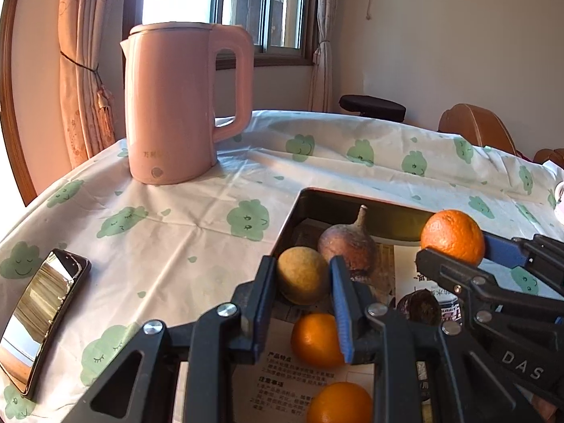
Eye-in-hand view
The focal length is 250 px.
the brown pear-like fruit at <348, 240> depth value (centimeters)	17.0
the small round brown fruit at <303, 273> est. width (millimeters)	23
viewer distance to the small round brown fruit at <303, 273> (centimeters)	10.3
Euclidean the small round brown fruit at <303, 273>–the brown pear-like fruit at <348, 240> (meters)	0.075
